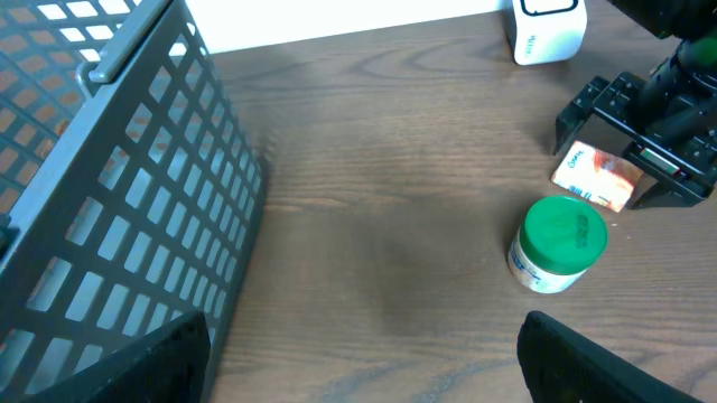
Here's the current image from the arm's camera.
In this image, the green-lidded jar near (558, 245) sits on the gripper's right.
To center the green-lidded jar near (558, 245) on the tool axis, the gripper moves 0.16 m right and 0.09 m down.
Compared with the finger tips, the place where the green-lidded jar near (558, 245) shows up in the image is higher.
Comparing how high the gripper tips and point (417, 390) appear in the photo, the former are higher.
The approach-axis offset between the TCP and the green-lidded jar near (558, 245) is 0.18 m.
